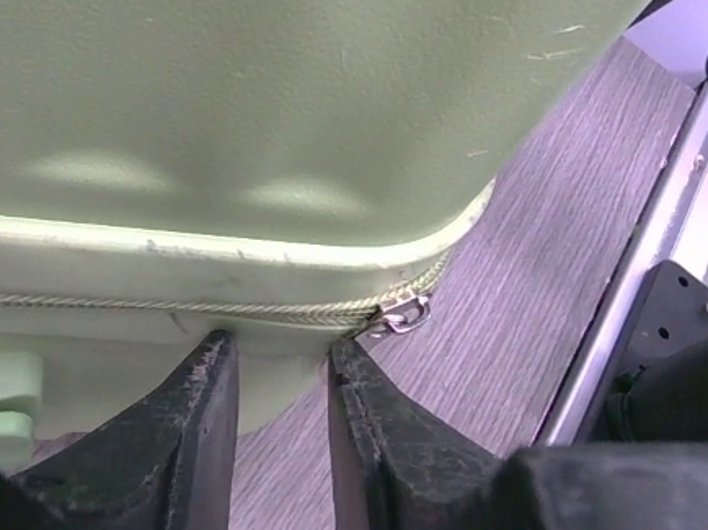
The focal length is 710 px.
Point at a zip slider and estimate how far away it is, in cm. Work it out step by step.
Location: (402, 313)
Opposite edges: (360, 334), (430, 303)
Apparent size = sqrt((430 - 360)**2 + (334 - 303)**2) = 77 px
Physical size ~ 1.5 cm
Distance = focal length * physical size / apparent size = 710 * 1.5 / 77 = 13.8 cm
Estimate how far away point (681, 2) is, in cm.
47.7
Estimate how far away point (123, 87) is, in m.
0.083
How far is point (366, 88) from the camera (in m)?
0.087
